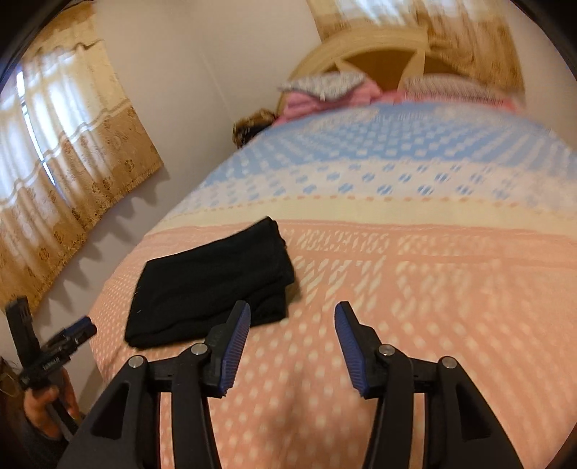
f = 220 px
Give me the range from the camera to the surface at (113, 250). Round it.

around 108 centimeters

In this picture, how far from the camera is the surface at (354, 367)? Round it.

around 8 centimeters

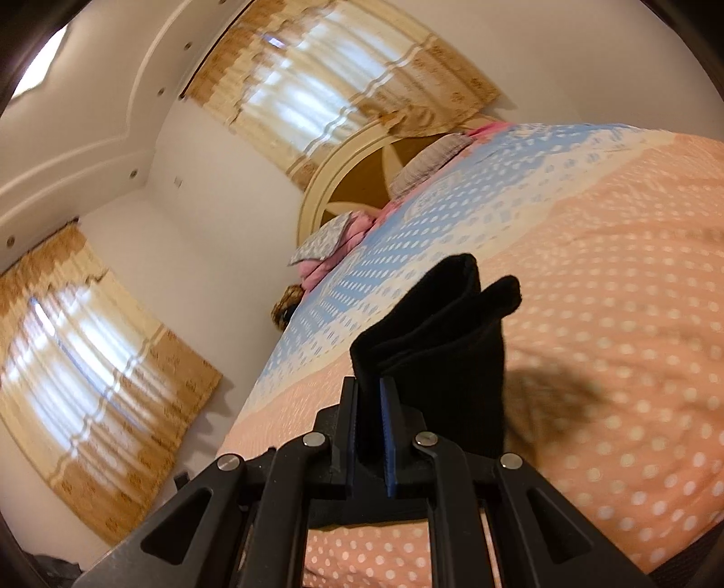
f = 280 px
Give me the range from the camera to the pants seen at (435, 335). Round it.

around 12 centimeters

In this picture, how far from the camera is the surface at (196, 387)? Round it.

around 158 centimeters

